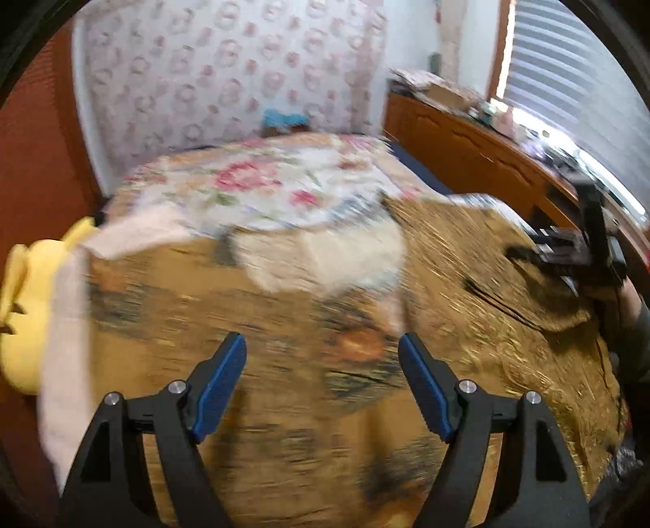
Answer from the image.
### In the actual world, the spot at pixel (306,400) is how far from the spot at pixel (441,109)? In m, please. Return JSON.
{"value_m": 1.792}

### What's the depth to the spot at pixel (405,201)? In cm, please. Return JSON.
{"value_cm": 29.4}

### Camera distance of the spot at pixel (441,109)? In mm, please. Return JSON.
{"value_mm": 1265}

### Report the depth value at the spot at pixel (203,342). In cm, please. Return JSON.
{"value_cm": 15.5}

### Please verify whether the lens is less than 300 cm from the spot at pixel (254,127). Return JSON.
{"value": true}

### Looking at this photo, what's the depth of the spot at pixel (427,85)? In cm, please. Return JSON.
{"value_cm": 131.9}

